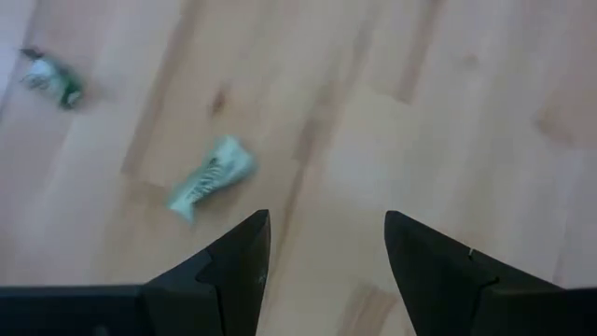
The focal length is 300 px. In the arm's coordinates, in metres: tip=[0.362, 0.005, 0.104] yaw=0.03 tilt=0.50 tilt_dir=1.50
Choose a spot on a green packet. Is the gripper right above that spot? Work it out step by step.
Green packet: at (50, 78)
Going straight down, the gripper lands at: (307, 219)
Error right in the image: about -0.191 m
Error up in the image: about 0.103 m
Image right, in the arm's axes = (cos(yaw), sin(yaw)) = (cos(0.03), sin(0.03)) = (1.000, 0.030)
Image up, in the arm's axes = (-sin(yaw), cos(yaw)) = (-0.030, 1.000)
Move = error right * image right + error up * image up = -0.191 * (1.000, 0.030) + 0.103 * (-0.030, 1.000) = (-0.194, 0.097) m
New position = tip + move = (0.362, 0.005) + (-0.194, 0.097) = (0.168, 0.102) m
Length of the move = sqrt((-0.194)^2 + 0.097^2) = 0.217 m
Lined up (within 0.02 m)? 0.217 >= 0.02, so no
